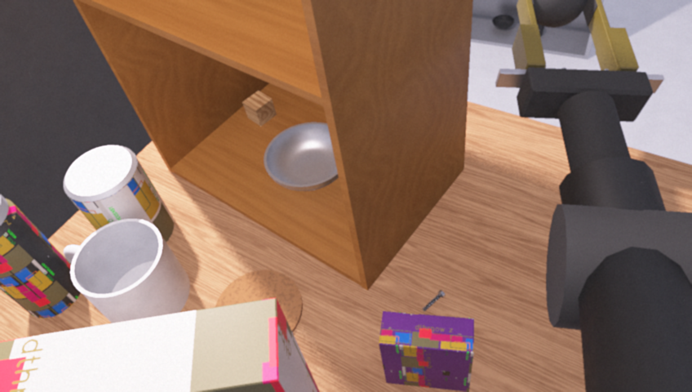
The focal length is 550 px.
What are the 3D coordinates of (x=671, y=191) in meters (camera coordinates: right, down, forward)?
(0.339, -0.005, 0.576)

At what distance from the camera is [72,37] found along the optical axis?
888mm

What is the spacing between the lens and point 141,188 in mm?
557

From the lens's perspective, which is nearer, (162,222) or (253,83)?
(162,222)

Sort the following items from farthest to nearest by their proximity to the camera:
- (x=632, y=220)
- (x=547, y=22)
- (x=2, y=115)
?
(x=2, y=115) > (x=547, y=22) > (x=632, y=220)

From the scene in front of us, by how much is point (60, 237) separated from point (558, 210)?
0.549 meters

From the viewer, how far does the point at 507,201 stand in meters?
0.595

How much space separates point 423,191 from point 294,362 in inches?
9.90

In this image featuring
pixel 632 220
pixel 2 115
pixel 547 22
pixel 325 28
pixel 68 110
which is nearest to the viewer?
pixel 325 28

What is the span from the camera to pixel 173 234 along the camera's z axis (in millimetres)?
626

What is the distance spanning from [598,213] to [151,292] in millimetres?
386

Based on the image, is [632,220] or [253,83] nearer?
[632,220]

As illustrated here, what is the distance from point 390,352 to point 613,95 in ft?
0.875

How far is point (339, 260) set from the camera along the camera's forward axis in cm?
56.7

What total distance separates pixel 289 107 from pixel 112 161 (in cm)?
24.9

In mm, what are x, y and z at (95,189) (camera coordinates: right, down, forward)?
(-240, -6, 530)

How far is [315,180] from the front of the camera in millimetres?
635

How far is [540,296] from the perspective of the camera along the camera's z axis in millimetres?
521

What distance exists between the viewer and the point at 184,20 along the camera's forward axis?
445 mm

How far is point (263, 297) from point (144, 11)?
11.23 inches

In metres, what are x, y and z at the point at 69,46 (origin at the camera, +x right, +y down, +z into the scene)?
(-0.444, -0.240, 0.890)

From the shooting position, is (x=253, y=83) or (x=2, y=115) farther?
(x=2, y=115)

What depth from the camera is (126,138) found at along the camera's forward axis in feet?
3.444
